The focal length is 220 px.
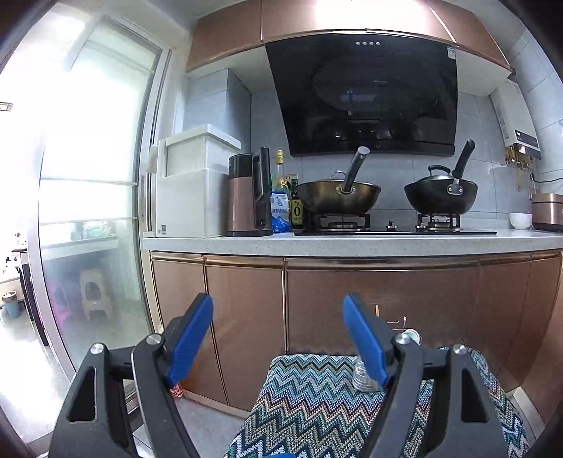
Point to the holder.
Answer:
(362, 377)

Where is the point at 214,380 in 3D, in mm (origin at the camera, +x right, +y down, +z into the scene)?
(-258, 577, 707)

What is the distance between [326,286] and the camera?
0.545m

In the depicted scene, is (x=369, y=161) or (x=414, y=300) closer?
(x=414, y=300)

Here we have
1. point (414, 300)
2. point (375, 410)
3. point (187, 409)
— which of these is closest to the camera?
point (375, 410)

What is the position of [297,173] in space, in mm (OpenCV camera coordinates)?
(98, -339, 1123)

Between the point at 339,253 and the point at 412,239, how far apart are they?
7.62 inches

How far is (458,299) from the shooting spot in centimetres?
43.4

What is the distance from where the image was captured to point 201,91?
888mm

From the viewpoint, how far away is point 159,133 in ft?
2.951

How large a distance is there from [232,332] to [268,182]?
485 mm

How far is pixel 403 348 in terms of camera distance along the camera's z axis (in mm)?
67

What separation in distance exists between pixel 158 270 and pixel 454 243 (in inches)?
37.77

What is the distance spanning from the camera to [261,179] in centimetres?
59.8

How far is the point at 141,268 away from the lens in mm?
912

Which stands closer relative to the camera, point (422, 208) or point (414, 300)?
point (414, 300)

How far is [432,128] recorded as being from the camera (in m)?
0.758

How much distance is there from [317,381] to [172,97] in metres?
1.344
